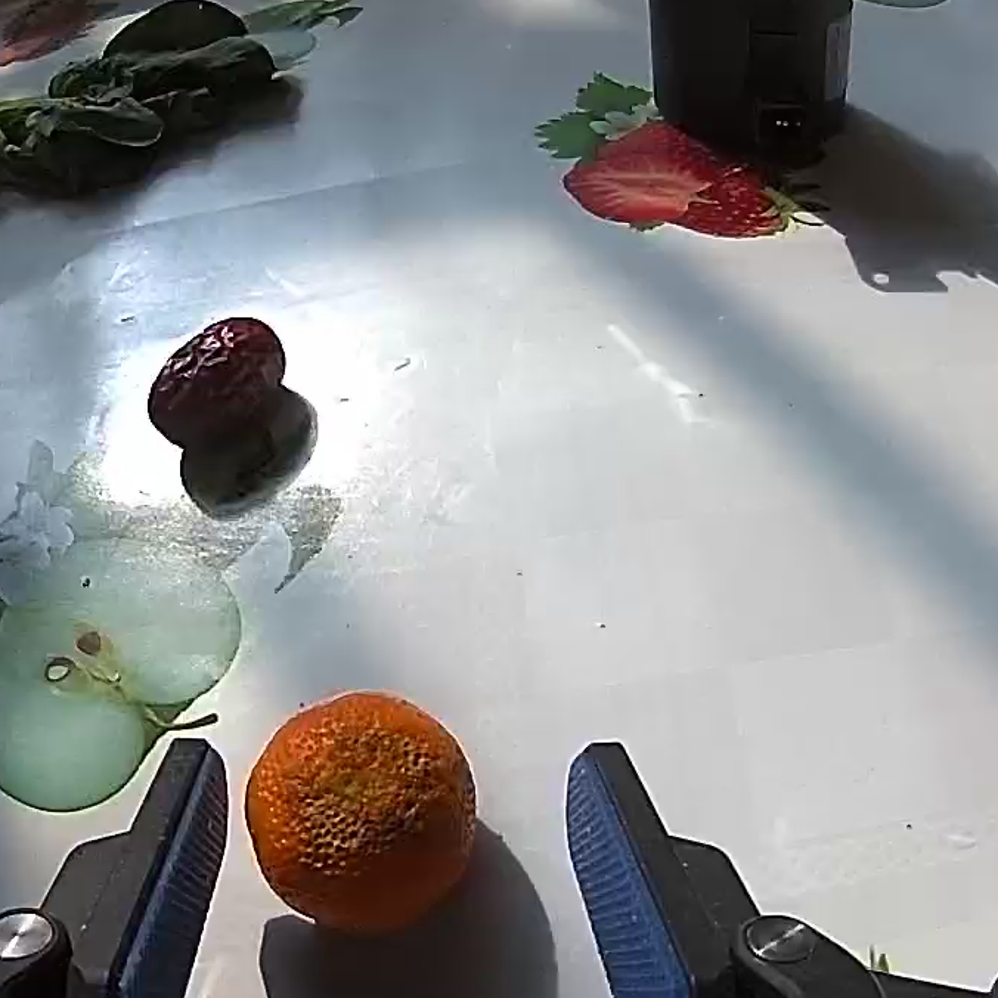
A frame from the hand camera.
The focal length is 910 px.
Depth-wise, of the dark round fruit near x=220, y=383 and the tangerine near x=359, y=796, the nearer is the tangerine.
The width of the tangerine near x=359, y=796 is twenty-nine millimetres.
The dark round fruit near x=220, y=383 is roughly thirty millimetres across.
